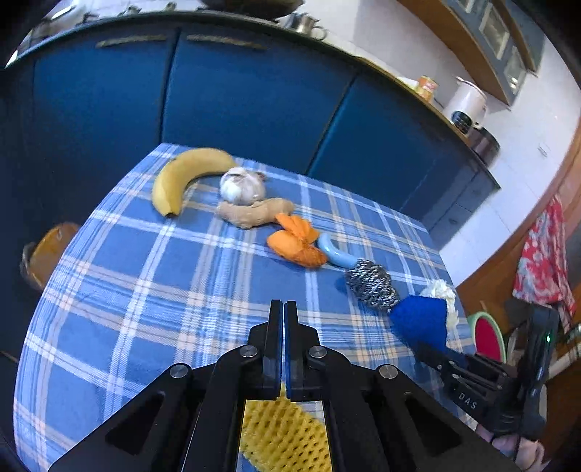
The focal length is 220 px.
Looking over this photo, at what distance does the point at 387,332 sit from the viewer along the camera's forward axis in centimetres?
21.1

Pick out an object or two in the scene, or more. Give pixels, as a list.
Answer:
- yellow foam net [286, 432]

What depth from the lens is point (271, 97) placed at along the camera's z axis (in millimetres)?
394

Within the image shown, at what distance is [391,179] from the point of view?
66.9cm

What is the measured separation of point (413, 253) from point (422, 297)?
161 millimetres

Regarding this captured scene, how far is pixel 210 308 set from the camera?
169mm

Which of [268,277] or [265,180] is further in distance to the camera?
[265,180]

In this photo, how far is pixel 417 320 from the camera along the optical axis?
190 millimetres

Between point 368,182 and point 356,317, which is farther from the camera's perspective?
point 368,182

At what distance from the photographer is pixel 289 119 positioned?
1.464 ft

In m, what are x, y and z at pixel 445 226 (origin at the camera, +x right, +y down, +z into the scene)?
(0.920, -0.129, 1.052)

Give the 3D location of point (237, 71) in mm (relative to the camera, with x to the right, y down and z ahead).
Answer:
(-94, -345, 330)

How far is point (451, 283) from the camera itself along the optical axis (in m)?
0.33

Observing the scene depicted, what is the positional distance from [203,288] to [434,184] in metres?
0.93

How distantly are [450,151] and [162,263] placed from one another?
0.92 meters

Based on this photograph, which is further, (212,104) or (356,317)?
(212,104)

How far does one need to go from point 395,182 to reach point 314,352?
760 mm

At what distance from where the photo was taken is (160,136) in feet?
1.28
